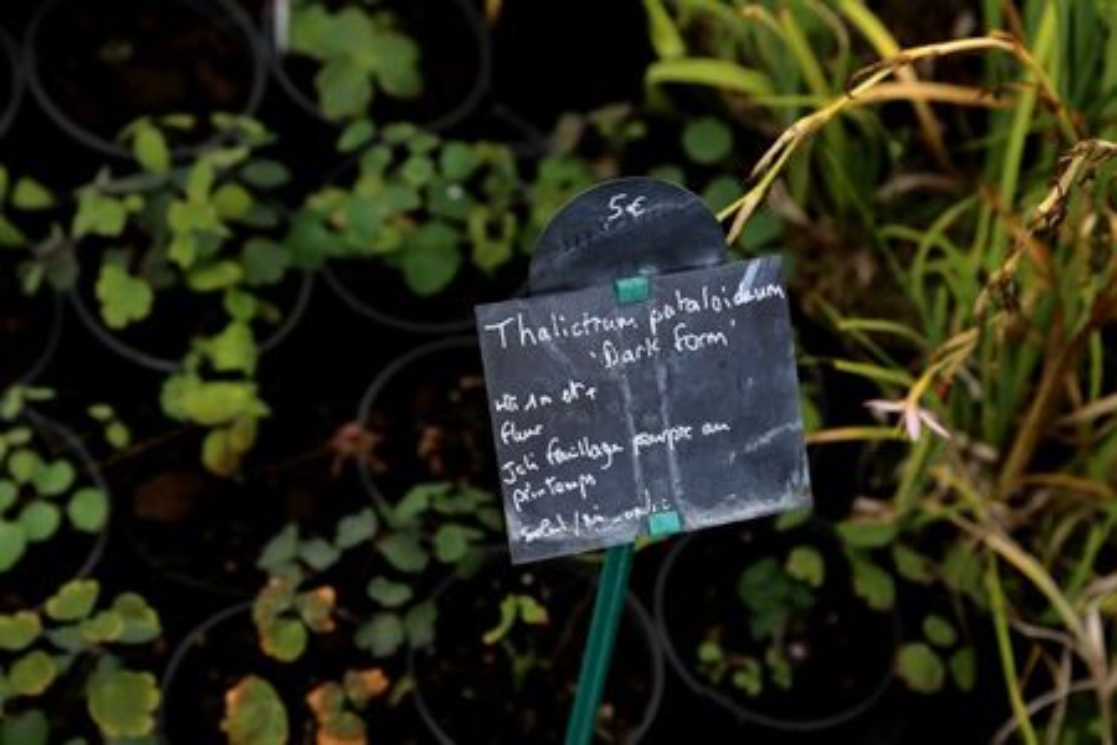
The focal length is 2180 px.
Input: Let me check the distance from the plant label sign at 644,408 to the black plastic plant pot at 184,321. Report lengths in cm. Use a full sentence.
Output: The vector from the plant label sign at 644,408 to the black plastic plant pot at 184,321 has a length of 30.9 centimetres.
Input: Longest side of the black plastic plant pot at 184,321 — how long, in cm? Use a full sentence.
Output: Tip to tip, the black plastic plant pot at 184,321 measures about 9.5 centimetres.
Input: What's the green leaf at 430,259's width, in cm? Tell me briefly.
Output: The green leaf at 430,259 is roughly 2.5 centimetres across.
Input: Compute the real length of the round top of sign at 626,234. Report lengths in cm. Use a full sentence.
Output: The longest visible dimension of the round top of sign at 626,234 is 5.9 centimetres.
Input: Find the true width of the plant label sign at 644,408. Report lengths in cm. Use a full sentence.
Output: The width across the plant label sign at 644,408 works out to 9.8 centimetres.
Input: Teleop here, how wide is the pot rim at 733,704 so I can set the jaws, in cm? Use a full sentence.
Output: The span of the pot rim at 733,704 from edge to edge is 9.1 centimetres.
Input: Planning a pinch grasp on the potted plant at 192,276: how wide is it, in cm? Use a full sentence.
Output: The real width of the potted plant at 192,276 is roughly 9.5 centimetres.
